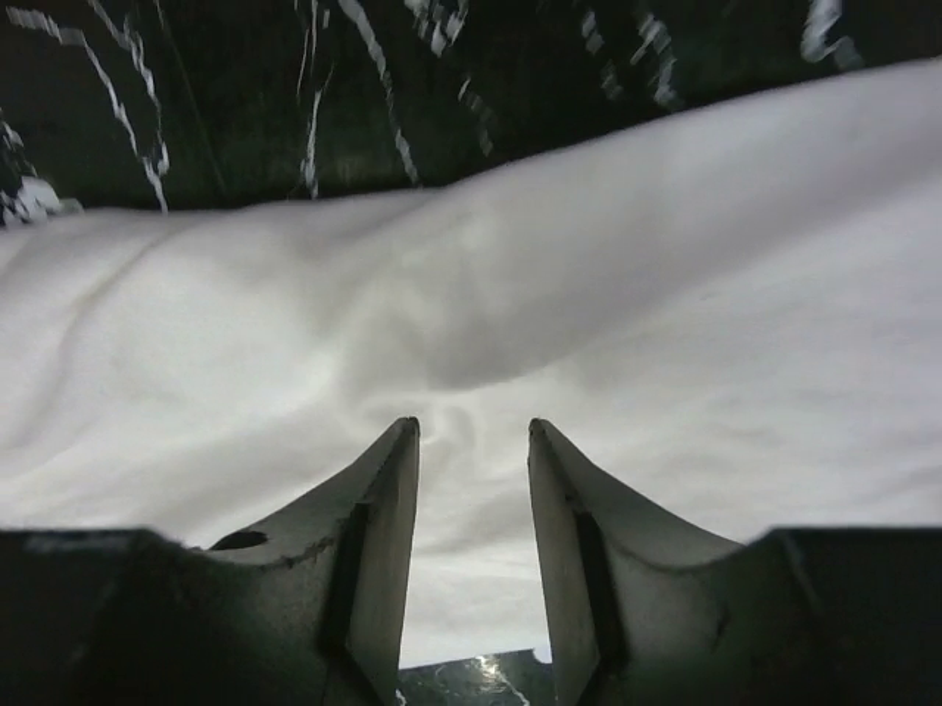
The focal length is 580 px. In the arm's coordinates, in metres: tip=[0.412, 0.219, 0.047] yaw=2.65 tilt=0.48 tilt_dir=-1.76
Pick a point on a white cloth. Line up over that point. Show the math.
White cloth: pixel (704, 287)
Going straight down, the gripper lands at: (486, 381)
Offset right in the picture: about 0.061 m
Offset up in the picture: about 0.030 m
Picture right, in the arm's axes = (cos(yaw), sin(yaw)) = (cos(2.65), sin(2.65)) = (-0.882, 0.472)
Picture up, in the arm's axes = (-sin(yaw), cos(yaw)) = (-0.472, -0.882)
Move = offset right * picture right + offset up * picture up = 0.061 * (-0.882, 0.472) + 0.030 * (-0.472, -0.882) = (-0.068, 0.002) m
New position = tip + move = (0.412, 0.219) + (-0.068, 0.002) = (0.344, 0.221) m
Length of the move = sqrt((-0.068)^2 + 0.002^2) = 0.068 m
Lined up to begin with (within 0.02 m)? 0.068 >= 0.02, so no
